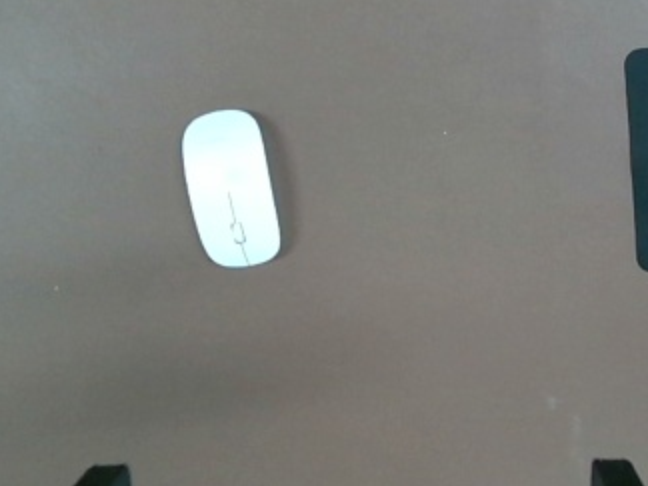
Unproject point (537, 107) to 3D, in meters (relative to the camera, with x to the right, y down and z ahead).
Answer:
(0.151, -0.097, 0.533)

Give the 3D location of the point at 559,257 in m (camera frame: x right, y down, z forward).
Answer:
(0.172, 0.010, 0.554)

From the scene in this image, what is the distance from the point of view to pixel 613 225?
54.5 cm

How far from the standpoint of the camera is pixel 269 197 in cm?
56.0

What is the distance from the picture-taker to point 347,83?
1.788ft

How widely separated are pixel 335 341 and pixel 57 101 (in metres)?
0.27

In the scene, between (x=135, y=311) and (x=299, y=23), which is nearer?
(x=299, y=23)

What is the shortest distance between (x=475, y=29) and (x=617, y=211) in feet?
0.55

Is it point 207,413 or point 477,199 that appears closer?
point 477,199

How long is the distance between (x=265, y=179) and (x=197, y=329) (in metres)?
0.13

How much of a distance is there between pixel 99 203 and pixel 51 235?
4.4cm

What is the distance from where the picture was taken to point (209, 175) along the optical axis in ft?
1.83

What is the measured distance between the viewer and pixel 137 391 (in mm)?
610

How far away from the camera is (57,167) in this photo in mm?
581

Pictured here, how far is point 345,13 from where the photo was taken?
535 millimetres

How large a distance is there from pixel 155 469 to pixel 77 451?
2.39 inches

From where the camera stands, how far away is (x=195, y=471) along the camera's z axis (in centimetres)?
61.9

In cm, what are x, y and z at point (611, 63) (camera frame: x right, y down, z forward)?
(20.2, -12.7, 52.1)

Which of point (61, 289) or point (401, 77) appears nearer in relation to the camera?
point (401, 77)

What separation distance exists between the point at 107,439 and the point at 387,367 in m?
0.22

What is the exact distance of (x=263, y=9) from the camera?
1.774ft
